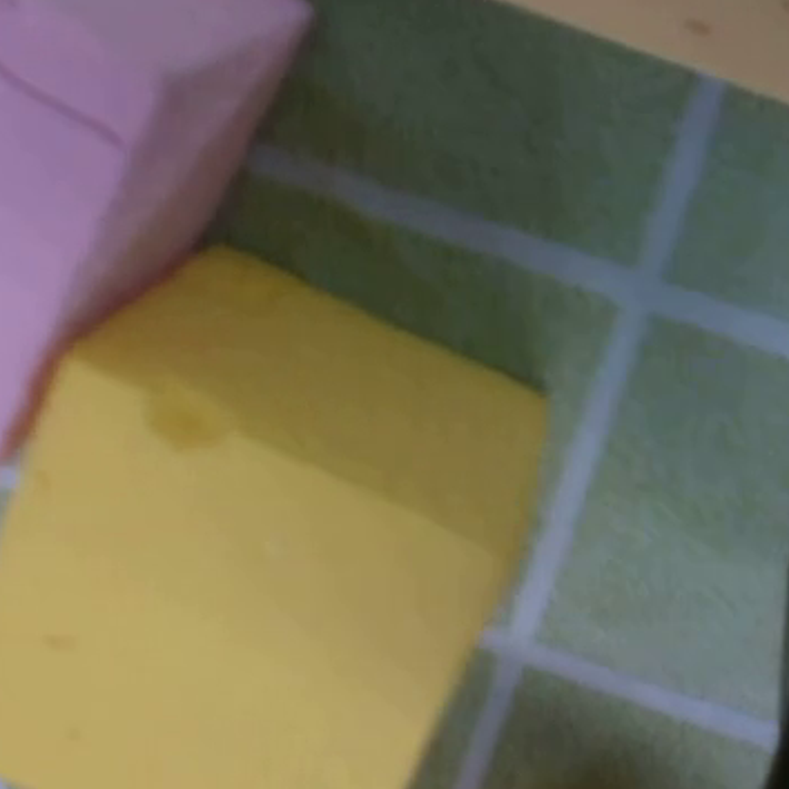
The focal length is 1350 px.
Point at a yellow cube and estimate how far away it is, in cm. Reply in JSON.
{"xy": [266, 524], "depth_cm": 9.9}
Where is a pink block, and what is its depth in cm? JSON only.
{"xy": [83, 63], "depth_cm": 9.0}
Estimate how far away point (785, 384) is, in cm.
13.1
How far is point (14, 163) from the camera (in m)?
0.092
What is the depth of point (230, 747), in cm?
10.3
